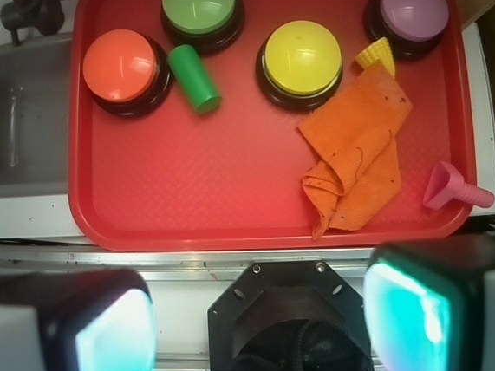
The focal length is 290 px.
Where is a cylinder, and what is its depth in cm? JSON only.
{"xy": [194, 79], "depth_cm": 26.1}
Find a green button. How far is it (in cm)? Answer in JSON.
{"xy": [199, 3], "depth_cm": 26.0}
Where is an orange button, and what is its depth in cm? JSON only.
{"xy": [120, 64], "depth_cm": 25.8}
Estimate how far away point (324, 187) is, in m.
0.268
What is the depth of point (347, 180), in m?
0.260
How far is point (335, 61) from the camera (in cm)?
25.7
